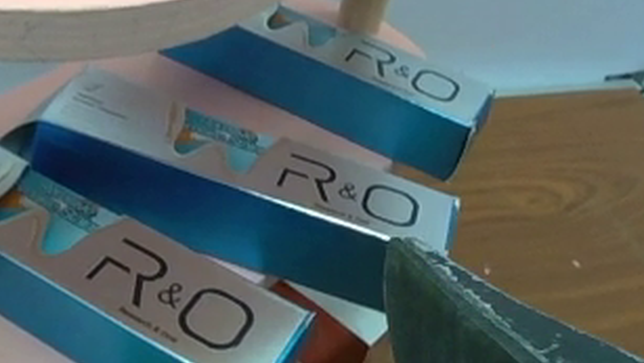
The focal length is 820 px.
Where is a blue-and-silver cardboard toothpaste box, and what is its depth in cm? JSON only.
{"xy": [158, 319], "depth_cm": 28.7}
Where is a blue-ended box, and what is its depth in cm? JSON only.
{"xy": [303, 215], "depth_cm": 34.1}
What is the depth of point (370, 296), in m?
0.350
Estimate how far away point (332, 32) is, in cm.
46.3
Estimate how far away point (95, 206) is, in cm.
33.0
